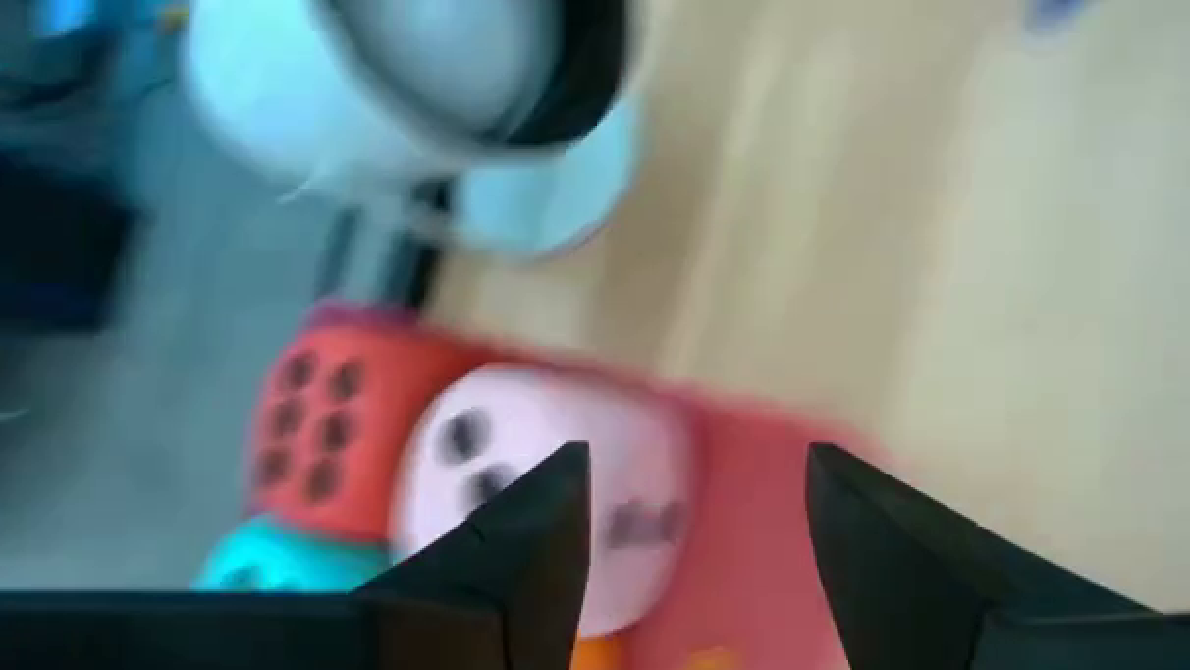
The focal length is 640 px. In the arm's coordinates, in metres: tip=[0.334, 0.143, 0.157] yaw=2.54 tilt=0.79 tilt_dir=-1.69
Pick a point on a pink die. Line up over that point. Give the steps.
Pink die: pixel (627, 460)
Going straight down, the gripper lands at: (832, 530)
Error right in the image ~ -0.062 m
Error up in the image ~ 0.023 m
Image right, in the arm's axes = (cos(yaw), sin(yaw)) = (cos(2.54), sin(2.54)) = (-0.824, 0.566)
Image up, in the arm's axes = (-sin(yaw), cos(yaw)) = (-0.566, -0.824)
Move = error right * image right + error up * image up = -0.062 * (-0.824, 0.566) + 0.023 * (-0.566, -0.824) = (0.038, -0.054) m
Goal = tip + move = (0.334, 0.143) + (0.038, -0.054) = (0.372, 0.089) m
Length of the move = sqrt(0.038**2 + (-0.054)**2) = 0.066 m
Lined up to begin with (within 0.02 m)? 0.066 >= 0.02, so no
